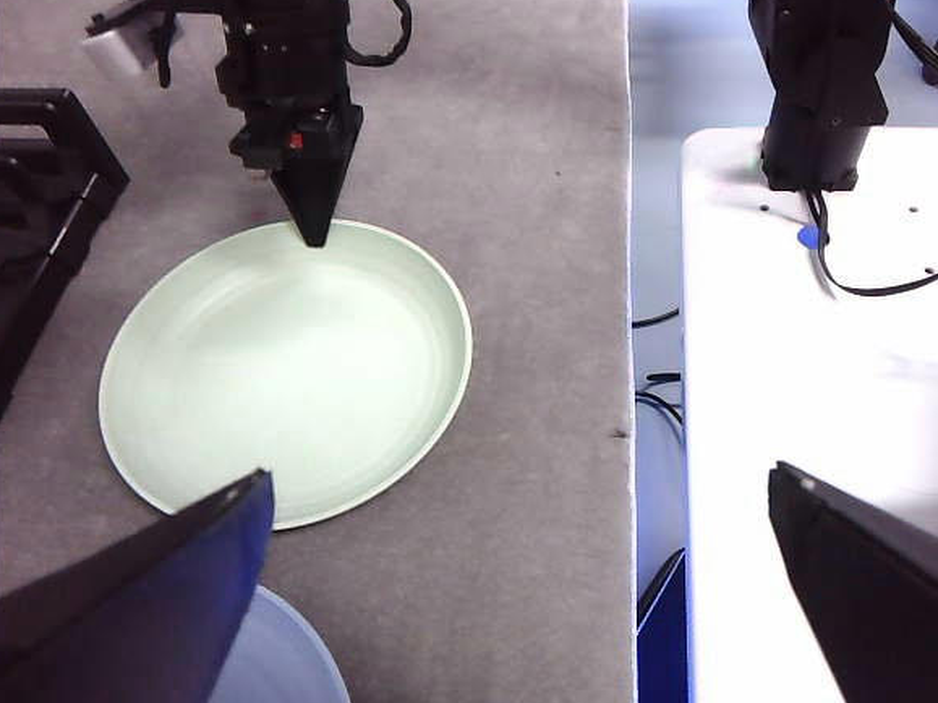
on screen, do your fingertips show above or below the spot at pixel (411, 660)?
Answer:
above
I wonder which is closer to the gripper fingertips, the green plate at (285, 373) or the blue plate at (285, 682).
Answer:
blue plate
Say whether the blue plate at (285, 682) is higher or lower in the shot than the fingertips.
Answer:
lower
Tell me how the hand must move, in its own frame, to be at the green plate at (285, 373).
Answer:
left 13.7 cm, down 9.5 cm, forward 27.7 cm
